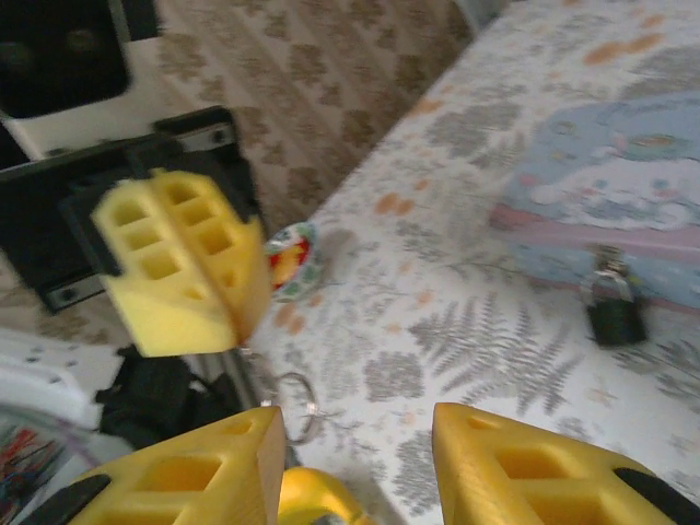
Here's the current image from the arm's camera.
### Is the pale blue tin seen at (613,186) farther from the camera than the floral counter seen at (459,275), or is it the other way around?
the floral counter

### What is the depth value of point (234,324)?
12.8 cm

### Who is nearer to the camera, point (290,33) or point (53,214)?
point (53,214)

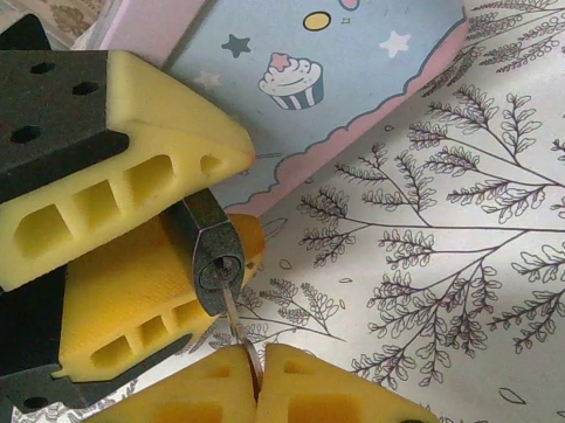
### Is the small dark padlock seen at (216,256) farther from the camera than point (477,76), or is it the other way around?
point (477,76)

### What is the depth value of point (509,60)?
15.3 cm

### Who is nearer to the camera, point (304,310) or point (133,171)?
point (133,171)

